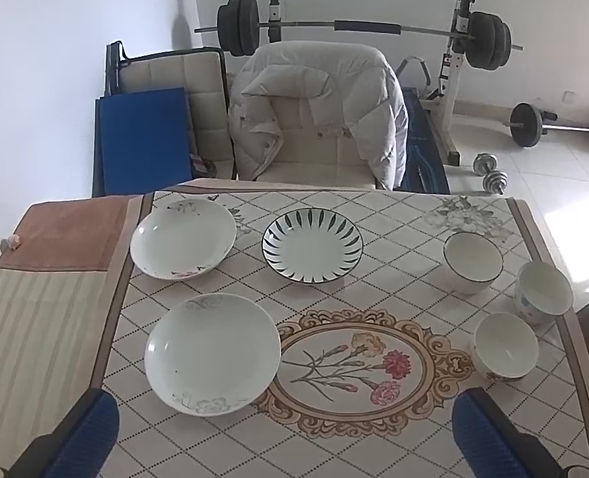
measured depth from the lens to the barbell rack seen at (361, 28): 1856mm
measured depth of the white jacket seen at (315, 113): 1298mm
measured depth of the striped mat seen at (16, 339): 625mm
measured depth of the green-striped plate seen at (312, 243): 762mm
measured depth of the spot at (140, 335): 634mm
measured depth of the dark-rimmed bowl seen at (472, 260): 702mm
